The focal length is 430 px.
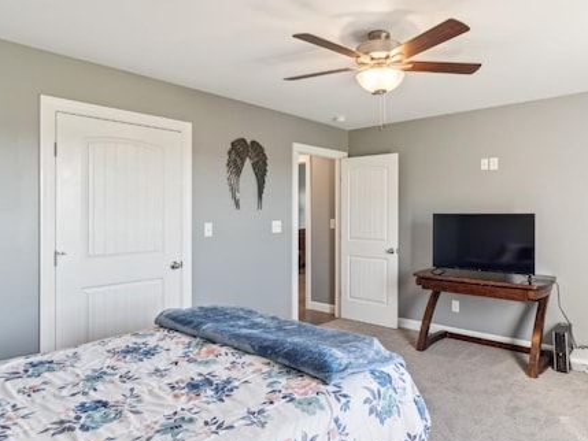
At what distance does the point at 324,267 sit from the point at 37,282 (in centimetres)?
339

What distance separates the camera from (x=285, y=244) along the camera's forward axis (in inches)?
178

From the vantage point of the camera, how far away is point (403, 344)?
4126 mm

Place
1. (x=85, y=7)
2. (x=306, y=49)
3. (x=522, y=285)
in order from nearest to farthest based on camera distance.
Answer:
1. (x=85, y=7)
2. (x=306, y=49)
3. (x=522, y=285)

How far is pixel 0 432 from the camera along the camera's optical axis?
54.2 inches

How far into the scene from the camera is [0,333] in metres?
2.82

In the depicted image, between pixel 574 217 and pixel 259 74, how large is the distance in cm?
291

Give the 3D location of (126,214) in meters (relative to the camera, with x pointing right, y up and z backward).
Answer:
(-1.22, 0.04, -3.34)

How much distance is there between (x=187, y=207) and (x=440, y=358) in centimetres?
256

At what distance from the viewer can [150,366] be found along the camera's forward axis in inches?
75.2

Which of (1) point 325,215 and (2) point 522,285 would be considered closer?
(2) point 522,285

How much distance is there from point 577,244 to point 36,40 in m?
4.28

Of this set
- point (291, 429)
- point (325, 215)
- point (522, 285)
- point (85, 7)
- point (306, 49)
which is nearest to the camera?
point (291, 429)

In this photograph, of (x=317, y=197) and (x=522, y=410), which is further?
(x=317, y=197)

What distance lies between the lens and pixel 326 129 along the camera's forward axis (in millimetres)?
4986

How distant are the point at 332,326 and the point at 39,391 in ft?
11.3

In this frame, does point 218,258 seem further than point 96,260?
Yes

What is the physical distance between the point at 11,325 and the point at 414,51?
2.89 metres

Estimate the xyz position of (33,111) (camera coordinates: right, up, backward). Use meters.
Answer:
(-1.63, 0.69, -2.93)

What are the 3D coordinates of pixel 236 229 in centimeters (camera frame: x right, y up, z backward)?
(-51, -8, -406)

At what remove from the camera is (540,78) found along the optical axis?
316 cm

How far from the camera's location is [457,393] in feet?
9.84

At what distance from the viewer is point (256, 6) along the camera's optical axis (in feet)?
7.35
